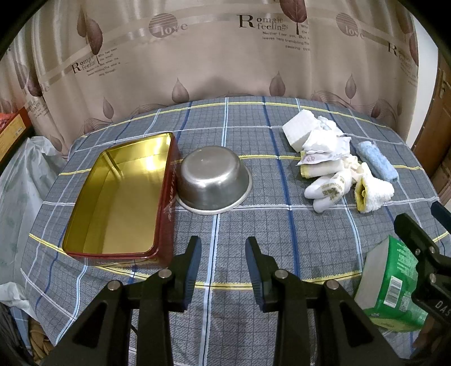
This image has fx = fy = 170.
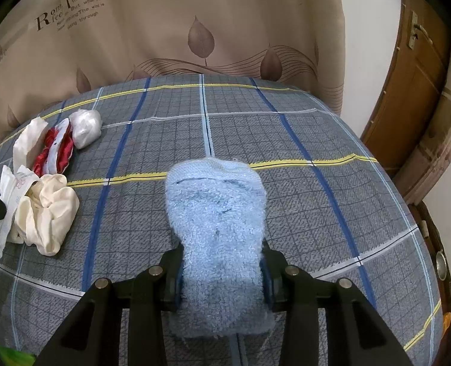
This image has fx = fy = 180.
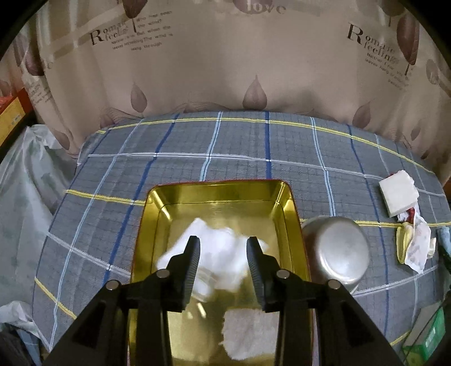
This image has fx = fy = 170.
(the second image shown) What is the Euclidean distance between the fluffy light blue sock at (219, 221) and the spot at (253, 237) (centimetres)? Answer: 2.1 cm.
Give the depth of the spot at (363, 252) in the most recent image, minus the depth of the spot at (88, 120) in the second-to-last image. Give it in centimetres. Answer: -3.0 cm.
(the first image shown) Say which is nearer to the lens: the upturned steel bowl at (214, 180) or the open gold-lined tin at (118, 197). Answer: The upturned steel bowl.
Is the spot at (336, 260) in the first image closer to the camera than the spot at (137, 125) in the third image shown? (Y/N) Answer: Y.
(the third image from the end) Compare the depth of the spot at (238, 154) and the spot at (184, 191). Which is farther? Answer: The spot at (238, 154).
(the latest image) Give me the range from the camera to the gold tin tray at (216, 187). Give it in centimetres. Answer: 21.7 cm.
